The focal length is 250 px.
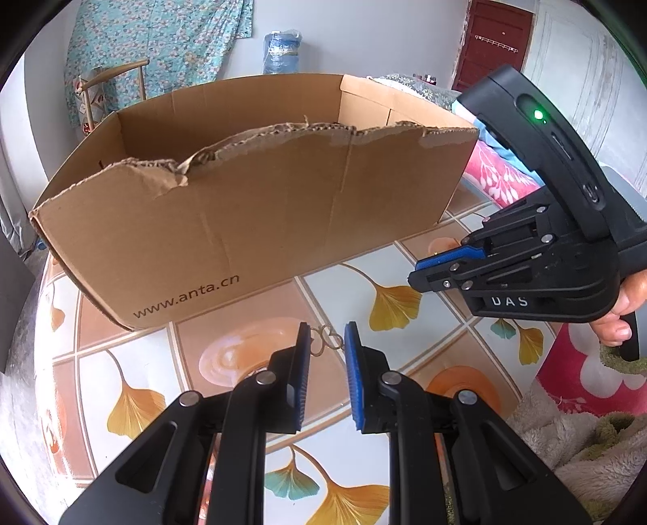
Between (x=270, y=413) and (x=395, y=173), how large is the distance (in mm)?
145

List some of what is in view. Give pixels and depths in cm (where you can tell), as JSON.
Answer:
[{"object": "small gold clover earring", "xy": [326, 339], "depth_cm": 15.2}, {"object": "table", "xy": [380, 259], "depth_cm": 19.9}, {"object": "fluffy cloth", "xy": [566, 436]}, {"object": "chair", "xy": [119, 72]}, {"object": "box", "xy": [251, 210], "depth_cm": 11.5}]

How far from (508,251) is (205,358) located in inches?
7.19

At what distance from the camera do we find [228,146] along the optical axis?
8.3 centimetres

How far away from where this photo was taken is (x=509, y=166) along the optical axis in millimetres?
339

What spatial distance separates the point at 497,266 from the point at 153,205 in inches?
6.48

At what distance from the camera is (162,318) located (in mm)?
138

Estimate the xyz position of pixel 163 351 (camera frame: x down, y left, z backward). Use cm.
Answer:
(5.1, 10.4, -13.1)

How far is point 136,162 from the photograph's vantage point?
0.066 metres

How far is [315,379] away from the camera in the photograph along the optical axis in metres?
0.135

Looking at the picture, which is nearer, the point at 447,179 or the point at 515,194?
the point at 447,179

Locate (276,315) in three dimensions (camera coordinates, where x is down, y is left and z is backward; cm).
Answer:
(2.8, 3.1, -15.8)

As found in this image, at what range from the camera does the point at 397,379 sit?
0.075 meters

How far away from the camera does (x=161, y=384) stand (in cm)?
11.8

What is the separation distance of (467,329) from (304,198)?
0.150m

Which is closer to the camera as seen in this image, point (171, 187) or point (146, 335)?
point (171, 187)

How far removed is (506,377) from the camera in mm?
138

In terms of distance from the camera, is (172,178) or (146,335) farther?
(146,335)
